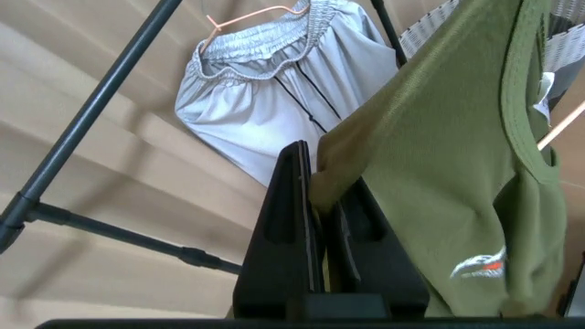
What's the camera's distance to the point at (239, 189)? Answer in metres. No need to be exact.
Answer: 0.81
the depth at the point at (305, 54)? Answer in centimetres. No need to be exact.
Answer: 52
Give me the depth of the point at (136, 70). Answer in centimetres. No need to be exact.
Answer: 58
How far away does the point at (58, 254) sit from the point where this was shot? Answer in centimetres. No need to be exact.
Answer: 61
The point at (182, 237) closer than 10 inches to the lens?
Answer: No
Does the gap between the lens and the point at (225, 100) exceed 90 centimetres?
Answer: No
